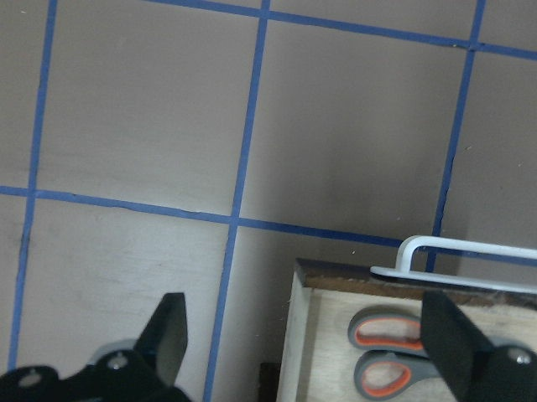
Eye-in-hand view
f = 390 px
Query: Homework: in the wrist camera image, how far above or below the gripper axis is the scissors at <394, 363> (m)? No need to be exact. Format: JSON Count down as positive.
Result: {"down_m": 0.14}
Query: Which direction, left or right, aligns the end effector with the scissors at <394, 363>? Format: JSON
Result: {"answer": "right"}
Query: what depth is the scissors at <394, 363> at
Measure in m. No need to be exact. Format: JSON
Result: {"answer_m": 0.35}
